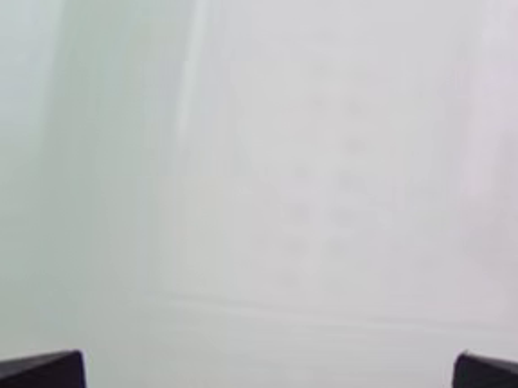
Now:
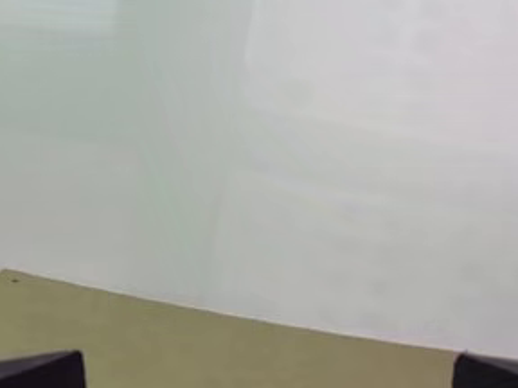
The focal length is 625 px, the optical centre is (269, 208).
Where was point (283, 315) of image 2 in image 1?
out of view
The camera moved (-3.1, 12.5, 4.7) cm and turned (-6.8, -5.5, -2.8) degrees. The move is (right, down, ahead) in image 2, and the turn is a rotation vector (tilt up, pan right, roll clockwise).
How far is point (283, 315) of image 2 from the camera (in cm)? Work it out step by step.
In image 1: out of view, so can't triangulate
Depth by eye ~ 58.2 cm
